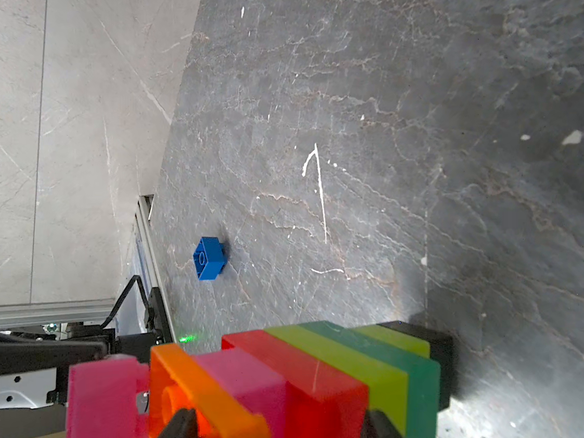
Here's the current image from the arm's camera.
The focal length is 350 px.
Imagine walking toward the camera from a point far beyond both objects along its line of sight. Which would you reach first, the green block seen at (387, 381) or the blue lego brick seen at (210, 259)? the blue lego brick
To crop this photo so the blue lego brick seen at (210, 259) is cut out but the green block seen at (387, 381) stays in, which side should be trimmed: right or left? left
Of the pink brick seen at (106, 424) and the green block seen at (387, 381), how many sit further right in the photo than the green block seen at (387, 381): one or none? none
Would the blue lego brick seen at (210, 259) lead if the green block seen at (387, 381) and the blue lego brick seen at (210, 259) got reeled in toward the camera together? no
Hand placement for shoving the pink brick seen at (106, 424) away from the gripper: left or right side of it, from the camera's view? right
